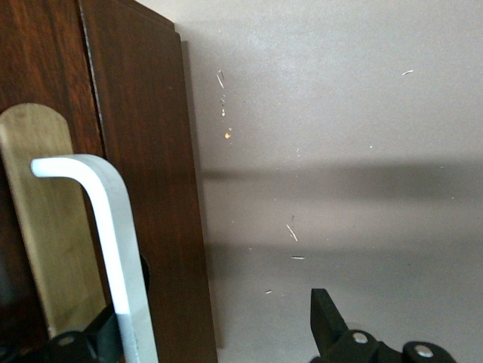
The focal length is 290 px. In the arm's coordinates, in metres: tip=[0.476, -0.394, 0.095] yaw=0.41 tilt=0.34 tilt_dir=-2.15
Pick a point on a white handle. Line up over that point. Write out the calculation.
White handle: at (99, 178)
Going straight down, the gripper lands at: (265, 223)
Error right in the image ~ -0.033 m
Error up in the image ~ 0.078 m
Image right, in the arm's axes = (cos(yaw), sin(yaw)) = (cos(0.41), sin(0.41)) = (0.917, 0.399)
Image up, in the arm's axes = (-sin(yaw), cos(yaw)) = (-0.399, 0.917)
Move = error right * image right + error up * image up = -0.033 * (0.917, 0.399) + 0.078 * (-0.399, 0.917) = (-0.061, 0.058) m
Goal = tip + move = (0.476, -0.394) + (-0.061, 0.058) = (0.415, -0.336) m
Distance to move = sqrt((-0.061)**2 + 0.058**2) = 0.084 m
Lined up before the move (within 0.02 m)? 0.084 >= 0.02, so no
